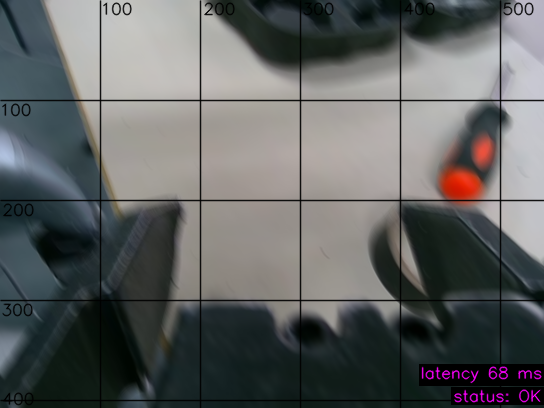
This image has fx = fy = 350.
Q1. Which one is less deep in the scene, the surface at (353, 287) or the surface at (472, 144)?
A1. The surface at (353, 287)

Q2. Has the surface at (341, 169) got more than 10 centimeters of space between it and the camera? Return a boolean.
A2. True

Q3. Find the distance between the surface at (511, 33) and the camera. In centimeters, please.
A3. 35.7 centimeters

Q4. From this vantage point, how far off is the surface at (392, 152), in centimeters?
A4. 21.5 centimeters

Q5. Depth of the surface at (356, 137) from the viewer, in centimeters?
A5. 21.4 centimeters

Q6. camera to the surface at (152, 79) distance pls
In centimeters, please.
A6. 19.9 centimeters

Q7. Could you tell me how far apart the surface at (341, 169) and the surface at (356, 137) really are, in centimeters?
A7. 3.0 centimeters

